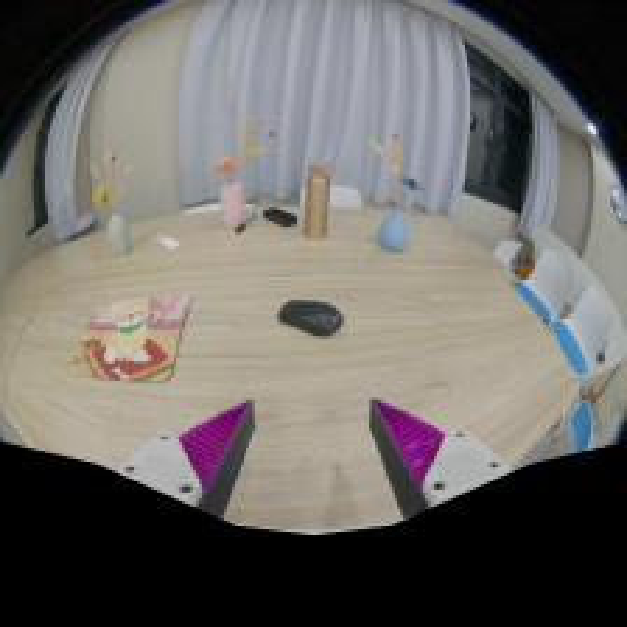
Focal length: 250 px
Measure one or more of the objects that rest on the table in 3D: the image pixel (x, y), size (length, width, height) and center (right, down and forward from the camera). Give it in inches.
black computer mouse: [314, 317]; [4.0, 2.0, 1.3]; [-0.2, 0.2, 16.1] in

